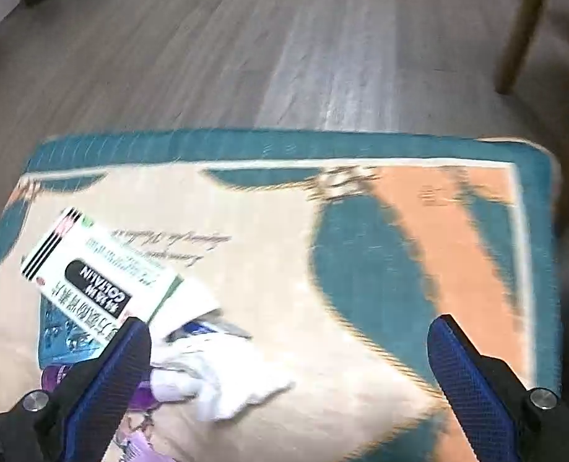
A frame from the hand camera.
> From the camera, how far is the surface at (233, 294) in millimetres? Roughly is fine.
Estimated at 251 mm.
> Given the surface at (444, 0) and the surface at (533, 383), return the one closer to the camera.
Looks like the surface at (533, 383).
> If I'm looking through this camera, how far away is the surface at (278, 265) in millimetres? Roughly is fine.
Around 253 mm.
